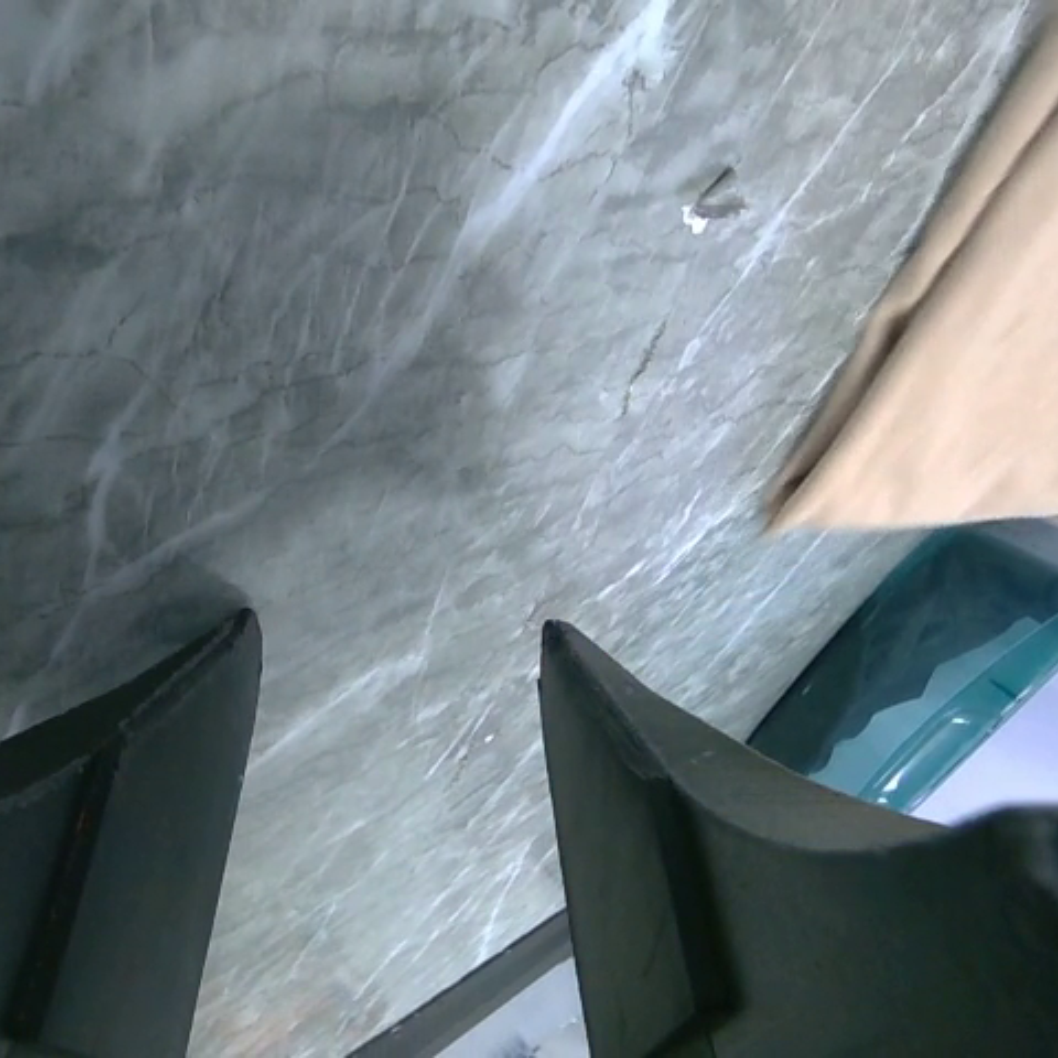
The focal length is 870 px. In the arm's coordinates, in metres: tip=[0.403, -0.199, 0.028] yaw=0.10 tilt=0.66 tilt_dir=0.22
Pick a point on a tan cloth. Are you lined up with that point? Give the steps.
Tan cloth: pixel (957, 441)
Spot straight below the gripper: (341, 578)
Gap right in the image ~ 0.197 m
Gap up in the image ~ -0.047 m (measured in the arm's xy plane; from this camera angle, the point appears above the landing spot)
Image right, in the arm's axes = (cos(yaw), sin(yaw)) = (cos(0.10), sin(0.10)) = (0.995, 0.100)
Image up, in the arm's axes = (-sin(yaw), cos(yaw)) = (-0.100, 0.995)
Move = gap right * image right + gap up * image up = 0.197 * (0.995, 0.100) + (-0.047) * (-0.100, 0.995) = (0.201, -0.027) m
Goal = tip + move = (0.403, -0.199) + (0.201, -0.027) = (0.604, -0.226) m
Distance to move = sqrt(0.201**2 + (-0.027)**2) = 0.203 m
Lined up (within 0.02 m)? 0.203 >= 0.02, so no
